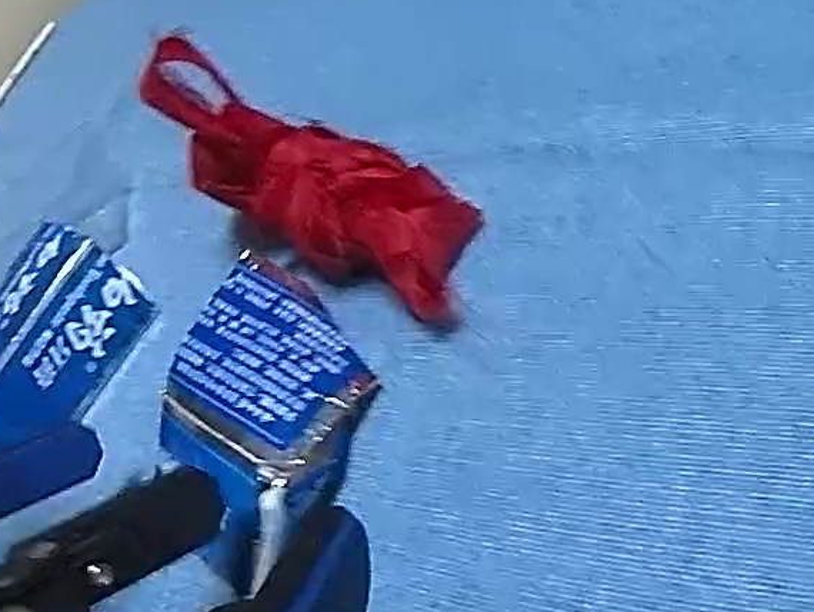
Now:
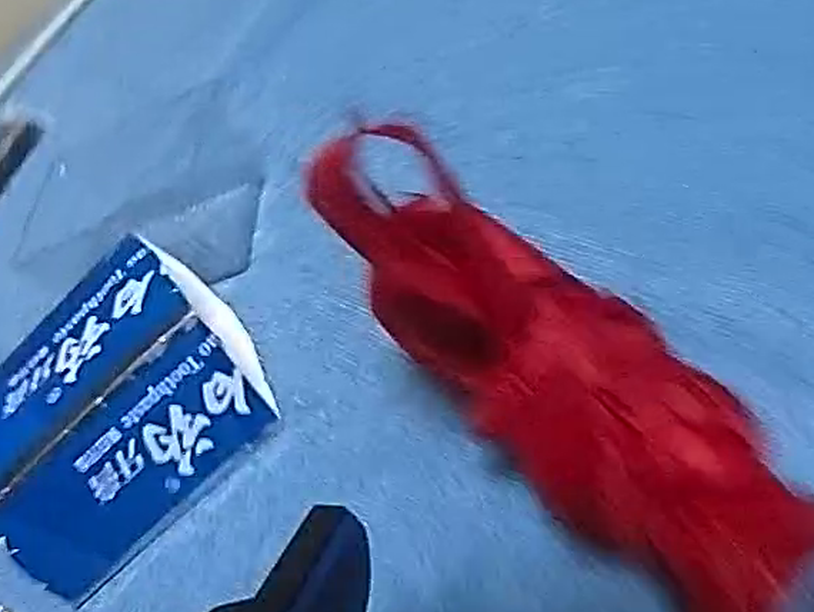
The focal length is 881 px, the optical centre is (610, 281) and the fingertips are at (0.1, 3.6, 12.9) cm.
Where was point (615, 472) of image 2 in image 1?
[325, 207]
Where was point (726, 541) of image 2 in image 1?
[393, 222]
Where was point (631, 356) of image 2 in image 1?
[333, 147]
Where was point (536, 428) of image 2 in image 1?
[283, 204]
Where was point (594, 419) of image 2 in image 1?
[310, 181]
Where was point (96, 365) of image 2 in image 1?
[30, 296]
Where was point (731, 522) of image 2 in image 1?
[383, 203]
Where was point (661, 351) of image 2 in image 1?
[346, 144]
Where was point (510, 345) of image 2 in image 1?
[263, 160]
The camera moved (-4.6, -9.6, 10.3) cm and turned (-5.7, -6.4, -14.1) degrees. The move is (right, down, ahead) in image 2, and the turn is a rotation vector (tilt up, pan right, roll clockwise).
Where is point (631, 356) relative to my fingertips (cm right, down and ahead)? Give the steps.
Match in image 1: (333, 147)
Lens distortion: small
Corrected for the turn = (333, 147) rotated by (5.7, 6.4, 14.1) degrees = (483, 9)
Shift in y = 9 - 356 = -347 px
Pixels from centre = 9 - 281 = -272 px
Depth = (focal length × move down - pixels from centre × move ahead) / shift = (881 × (-9.6) - (-272) × 10.3) / (-347) = (-8457.6 - (-2801.6)) / (-347) = -5656 / (-347) = 16.3 cm
Right of the camera = (x - centre x) × depth / focal length = (631 - 610) × 16.3 / 881 = 0.4 cm
Down from the camera = (y - centre y) × depth / focal length = (356 - 281) × 16.3 / 881 = 1.4 cm
Offset = (right, down, depth) - fingertips = (0.4, 1.4, 16.3) - (0.1, 3.6, 12.9) = (0.3, -2.2, 3.4) cm
Is that point where the fingertips would close? no
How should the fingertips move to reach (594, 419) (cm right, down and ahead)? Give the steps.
Match in image 1: (310, 181)
Lens distortion: small
Corrected for the turn = (310, 181) rotated by (5.7, 6.4, 14.1) degrees = (454, 38)
Shift in y = 38 - 419 = -381 px
Pixels from centre = 38 - 281 = -243 px
Depth = (focal length × move down - pixels from centre × move ahead) / shift = (881 × (-9.6) - (-243) × 10.3) / (-381) = (-8457.6 - (-2502.9)) / (-381) = -5954.7 / (-381) = 15.6 cm
Right of the camera = (x - centre x) × depth / focal length = (594 - 610) × 15.6 / 881 = -0.3 cm
Down from the camera = (y - centre y) × depth / focal length = (419 - 281) × 15.6 / 881 = 2.4 cm
Offset = (right, down, depth) - fingertips = (-0.3, 2.4, 15.6) - (0.1, 3.6, 12.9) = (-0.4, -1.2, 2.7) cm
Is that point where the fingertips would close? no
